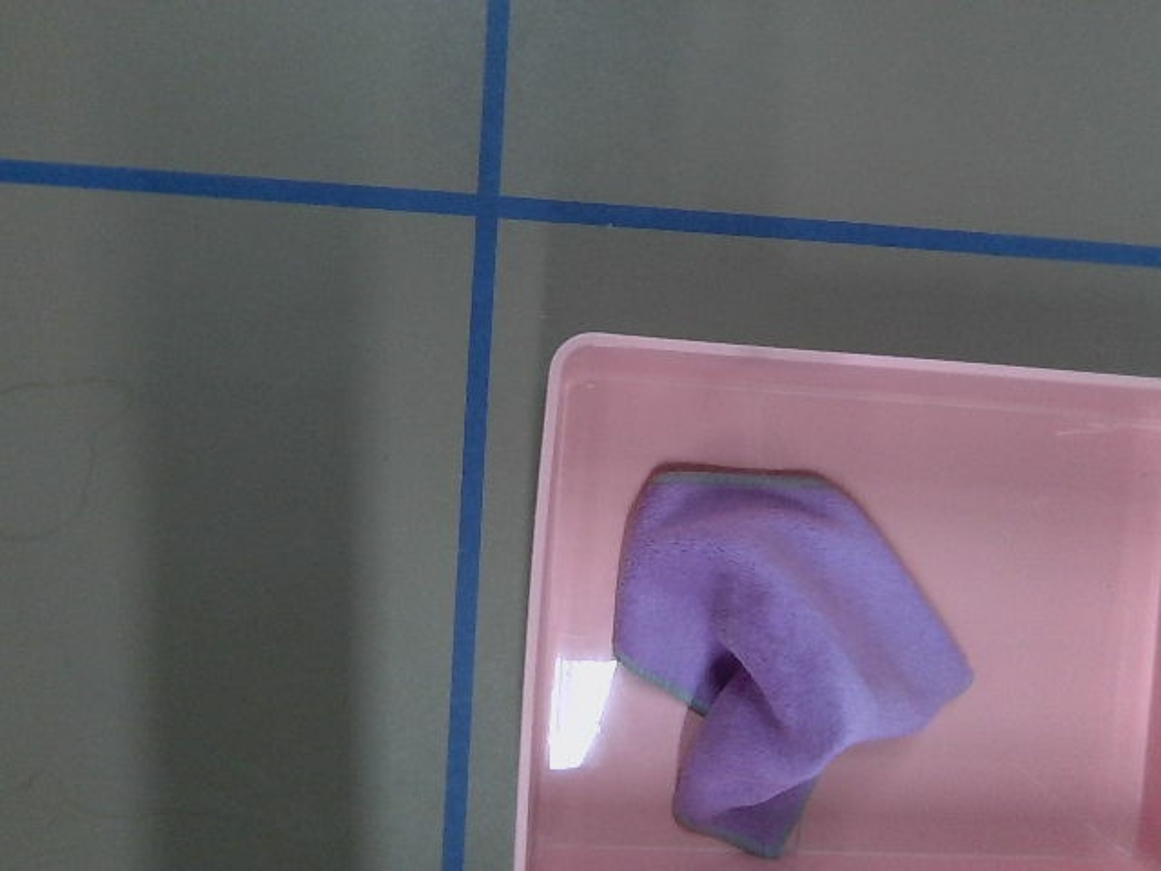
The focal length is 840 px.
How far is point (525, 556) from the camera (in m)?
0.392
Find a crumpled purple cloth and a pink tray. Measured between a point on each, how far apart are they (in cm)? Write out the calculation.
Crumpled purple cloth: pixel (779, 636), depth ~ 33.4 cm
Pink tray: pixel (581, 599), depth ~ 39.3 cm
Difference across the image ~ 7.9 cm
Depth difference = 39.3 - 33.4 = 5.9 cm
Straight-line distance = sqrt(difference across the image**2 + depth difference**2) = sqrt(7.9**2 + 5.9**2) = 9.9 cm
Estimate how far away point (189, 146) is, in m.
0.373
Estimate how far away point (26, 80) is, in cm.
36.6
